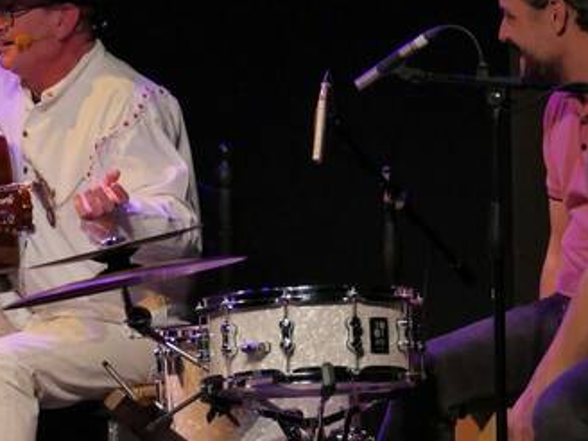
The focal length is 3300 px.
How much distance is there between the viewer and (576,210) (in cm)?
766

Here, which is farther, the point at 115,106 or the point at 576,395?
the point at 115,106

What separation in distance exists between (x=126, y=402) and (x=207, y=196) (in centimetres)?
218

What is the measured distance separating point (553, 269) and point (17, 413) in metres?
1.41

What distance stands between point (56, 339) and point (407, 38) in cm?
280

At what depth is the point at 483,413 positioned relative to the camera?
7609mm

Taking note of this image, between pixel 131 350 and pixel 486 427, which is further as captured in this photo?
pixel 131 350

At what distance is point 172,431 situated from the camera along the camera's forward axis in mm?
8342

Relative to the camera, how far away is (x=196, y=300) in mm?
9697

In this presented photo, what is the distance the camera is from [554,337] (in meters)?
7.24

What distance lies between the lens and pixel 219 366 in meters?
7.41

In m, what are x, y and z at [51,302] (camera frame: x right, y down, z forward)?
(-0.61, 0.21, 8.34)

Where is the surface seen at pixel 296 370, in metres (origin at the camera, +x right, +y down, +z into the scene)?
(0.01, 0.32, 7.07)

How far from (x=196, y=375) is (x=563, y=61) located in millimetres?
1319

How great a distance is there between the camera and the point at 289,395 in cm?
727

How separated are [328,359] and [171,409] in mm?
1297

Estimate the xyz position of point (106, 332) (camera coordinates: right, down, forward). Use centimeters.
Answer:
(-51, 31, 900)

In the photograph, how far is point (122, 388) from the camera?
28.4ft

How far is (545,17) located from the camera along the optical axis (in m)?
7.46

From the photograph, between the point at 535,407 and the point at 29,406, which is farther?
the point at 29,406

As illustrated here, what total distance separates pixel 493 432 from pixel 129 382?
1605 mm
